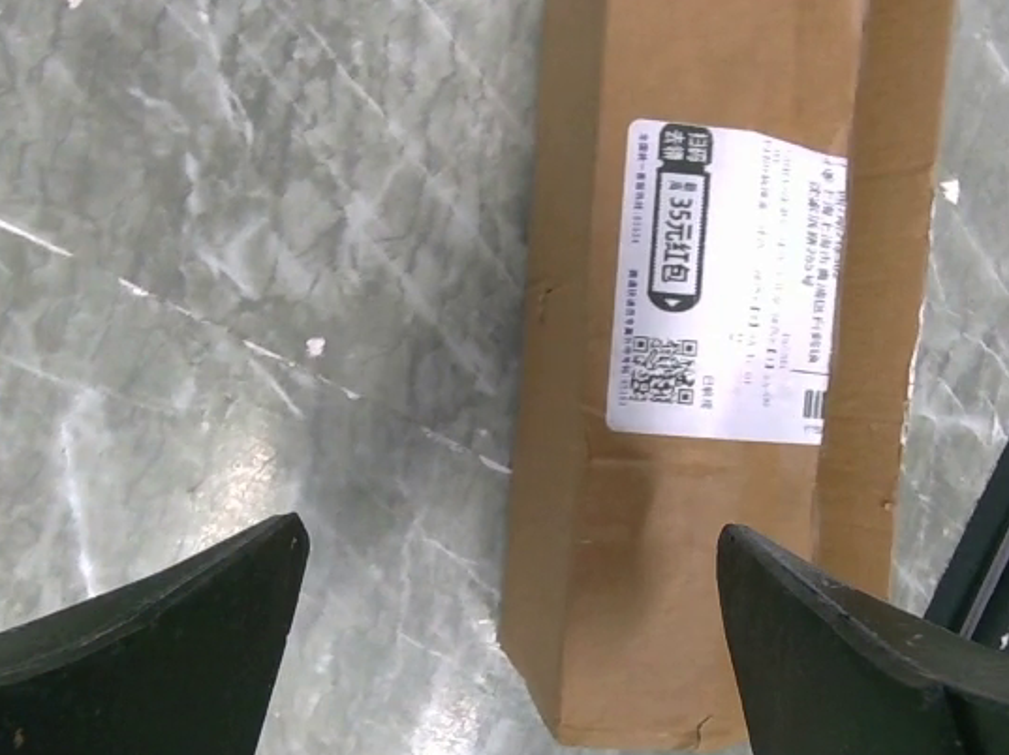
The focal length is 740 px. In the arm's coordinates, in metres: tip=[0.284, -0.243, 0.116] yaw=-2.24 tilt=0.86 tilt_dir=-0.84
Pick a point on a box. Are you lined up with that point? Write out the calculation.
Box: at (696, 111)
Where the gripper would land if it went straight down: (461, 489)
Gap right in the image ≈ 0.048 m
Gap up in the image ≈ 0.099 m
Image right, in the arm's axes = (cos(yaw), sin(yaw)) = (cos(-2.24), sin(-2.24)) = (-0.620, -0.784)
Image up, in the arm's axes = (-sin(yaw), cos(yaw)) = (0.784, -0.620)
Move = gap right * image right + gap up * image up = 0.048 * (-0.620, -0.784) + 0.099 * (0.784, -0.620) = (0.048, -0.099) m
Target = tip + move = (0.284, -0.243) + (0.048, -0.099) = (0.332, -0.342) m
Distance to move = sqrt(0.048^2 + (-0.099)^2) = 0.110 m
Lined up (within 0.02 m)? 0.110 >= 0.02, so no
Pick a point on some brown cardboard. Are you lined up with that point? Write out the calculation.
Brown cardboard: at (611, 631)
Where the gripper would land if it went straight down: (461, 489)
Gap right in the image ≈ 0.031 m
Gap up in the image ≈ -0.029 m
Image right, in the arm's axes = (cos(yaw), sin(yaw)) = (cos(-2.24), sin(-2.24)) = (-0.620, -0.784)
Image up, in the arm's axes = (-sin(yaw), cos(yaw)) = (0.784, -0.620)
Move = gap right * image right + gap up * image up = 0.031 * (-0.620, -0.784) + (-0.029) * (0.784, -0.620) = (-0.042, -0.006) m
Target = tip + move = (0.284, -0.243) + (-0.042, -0.006) = (0.242, -0.249) m
Distance to move = sqrt((-0.042)^2 + (-0.006)^2) = 0.042 m
Lined up (within 0.02 m)? 0.042 >= 0.02, so no
